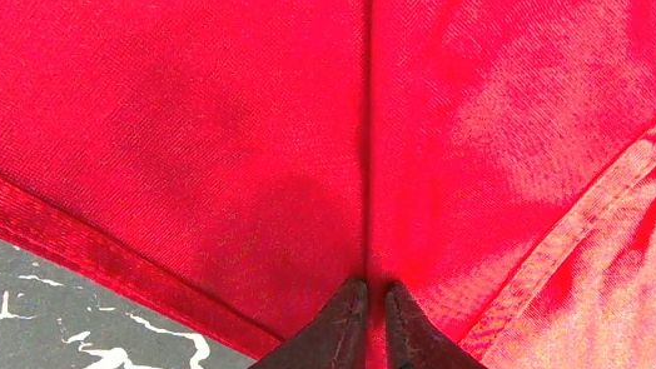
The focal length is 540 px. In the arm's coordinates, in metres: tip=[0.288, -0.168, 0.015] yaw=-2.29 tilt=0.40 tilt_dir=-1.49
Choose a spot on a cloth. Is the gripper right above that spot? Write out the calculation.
Cloth: pixel (253, 109)
Spot straight below the gripper: (371, 284)
Gap right in the image ≈ -0.025 m
Gap up in the image ≈ 0.054 m
Image right, in the arm's axes = (cos(yaw), sin(yaw)) = (cos(-2.29), sin(-2.29)) = (-0.659, -0.752)
Image up, in the arm's axes = (-sin(yaw), cos(yaw)) = (0.752, -0.659)
Move = gap right × image right + gap up × image up = -0.025 × (-0.659, -0.752) + 0.054 × (0.752, -0.659) = (0.057, -0.017) m
New position = tip + move = (0.288, -0.168) + (0.057, -0.017) = (0.345, -0.185) m
Distance to move = √(0.057² + (-0.017)²) = 0.059 m
Lined up (within 0.02 m)? 0.059 ≥ 0.02, so no
